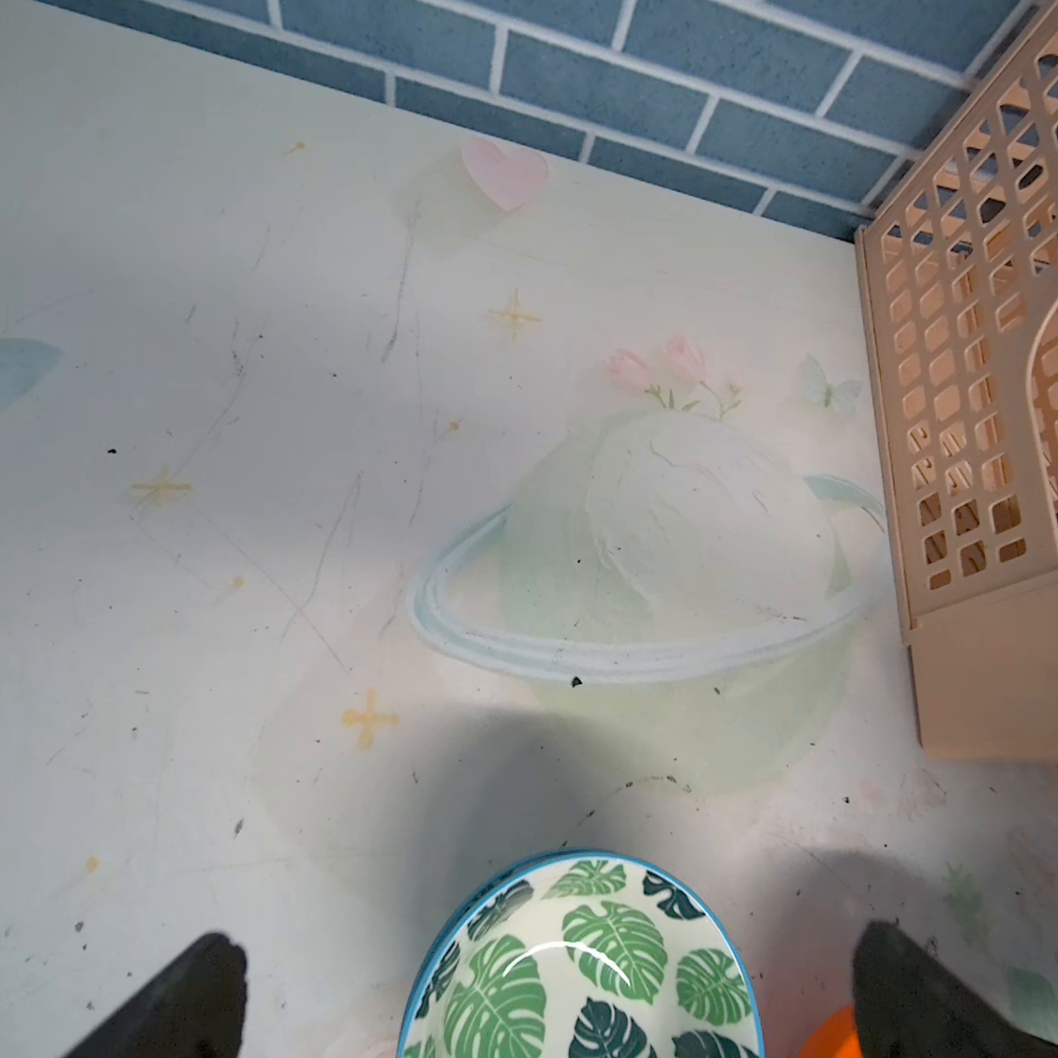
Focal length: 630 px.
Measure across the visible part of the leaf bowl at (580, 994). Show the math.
Physical span: about 11.2 cm
Opposite edges: (418, 976), (747, 976)
Span in pixels = 747 - 418 = 329 px
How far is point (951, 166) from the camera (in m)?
0.37
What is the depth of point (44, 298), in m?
0.29
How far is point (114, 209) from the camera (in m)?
0.31
